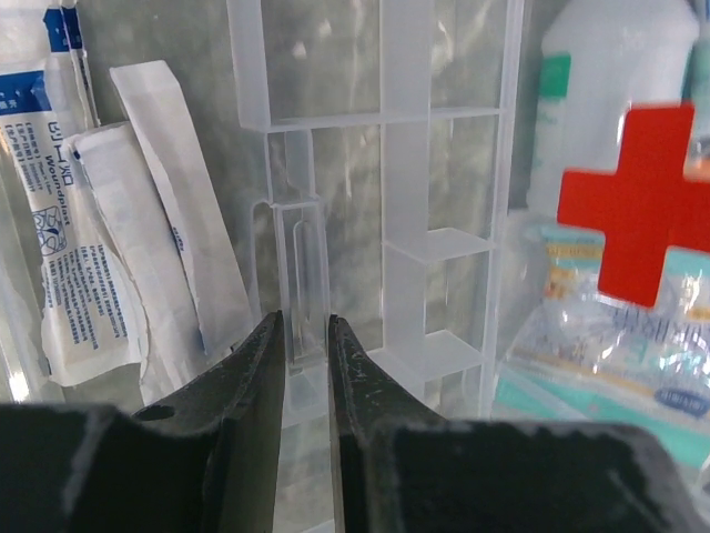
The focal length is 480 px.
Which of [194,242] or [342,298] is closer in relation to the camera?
[194,242]

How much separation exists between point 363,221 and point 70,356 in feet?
0.334

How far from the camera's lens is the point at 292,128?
0.477 ft

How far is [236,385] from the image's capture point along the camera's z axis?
8.8 cm

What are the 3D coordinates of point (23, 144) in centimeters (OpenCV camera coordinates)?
(-8.2, -3.0, 11.3)

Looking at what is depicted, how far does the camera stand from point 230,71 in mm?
138

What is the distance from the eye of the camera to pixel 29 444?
3.1 centimetres

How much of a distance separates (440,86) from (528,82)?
4.0 centimetres

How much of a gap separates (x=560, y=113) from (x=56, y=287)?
6.97 inches

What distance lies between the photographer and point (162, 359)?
0.141m

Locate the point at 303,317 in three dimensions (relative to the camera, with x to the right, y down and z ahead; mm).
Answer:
(-18, 18, 167)

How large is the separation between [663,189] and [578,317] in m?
0.061

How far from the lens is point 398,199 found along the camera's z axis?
172 mm

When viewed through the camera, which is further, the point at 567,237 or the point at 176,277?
the point at 567,237

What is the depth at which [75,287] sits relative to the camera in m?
0.126

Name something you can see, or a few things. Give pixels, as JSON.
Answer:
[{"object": "clear divided insert tray", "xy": [413, 167]}]

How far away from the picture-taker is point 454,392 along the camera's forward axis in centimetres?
21.4

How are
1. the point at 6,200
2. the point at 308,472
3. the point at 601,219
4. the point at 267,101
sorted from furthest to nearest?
the point at 308,472
the point at 601,219
the point at 267,101
the point at 6,200
